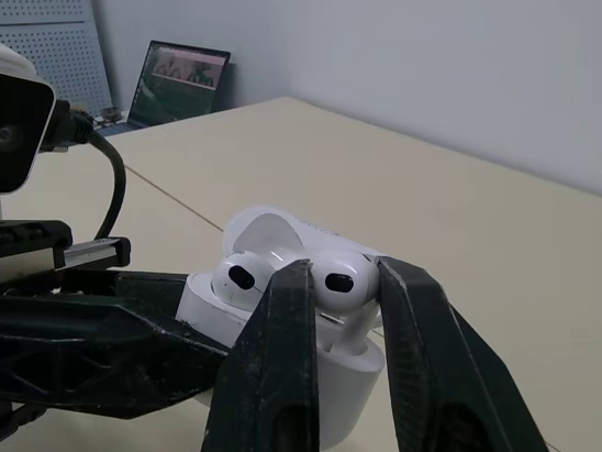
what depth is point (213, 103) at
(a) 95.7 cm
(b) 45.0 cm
(a)
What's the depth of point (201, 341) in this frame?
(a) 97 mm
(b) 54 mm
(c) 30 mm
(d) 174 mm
(a)
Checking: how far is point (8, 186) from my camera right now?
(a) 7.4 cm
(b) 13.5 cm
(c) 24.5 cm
(b)
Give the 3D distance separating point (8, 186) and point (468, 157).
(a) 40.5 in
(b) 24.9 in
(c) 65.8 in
(b)
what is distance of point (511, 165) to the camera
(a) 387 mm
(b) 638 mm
(b)
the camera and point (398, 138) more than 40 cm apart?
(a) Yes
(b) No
(a)
